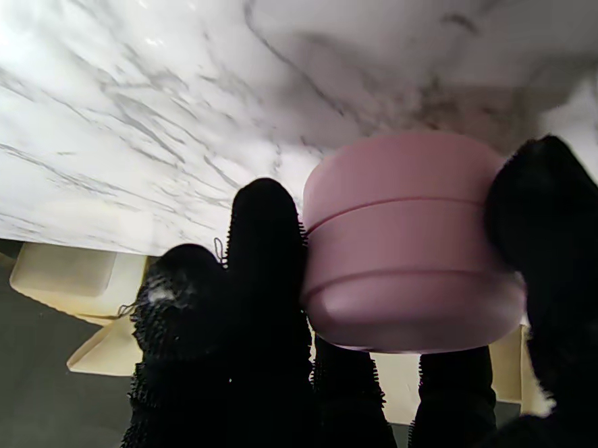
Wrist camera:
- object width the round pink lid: 0.045 m
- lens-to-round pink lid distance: 0.083 m
